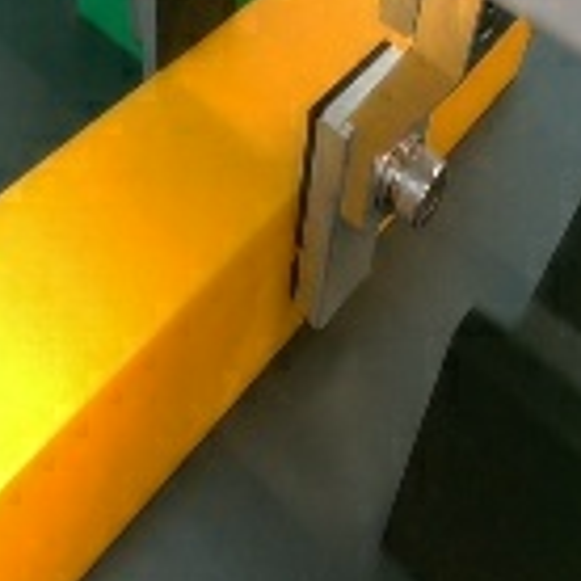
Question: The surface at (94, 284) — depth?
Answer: 104 millimeters

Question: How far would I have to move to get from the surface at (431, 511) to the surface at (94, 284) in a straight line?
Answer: 62 millimeters

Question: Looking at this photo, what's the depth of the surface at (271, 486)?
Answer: 133 millimeters

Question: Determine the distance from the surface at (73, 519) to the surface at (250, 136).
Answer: 61 millimeters

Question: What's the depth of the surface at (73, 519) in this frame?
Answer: 104 millimeters

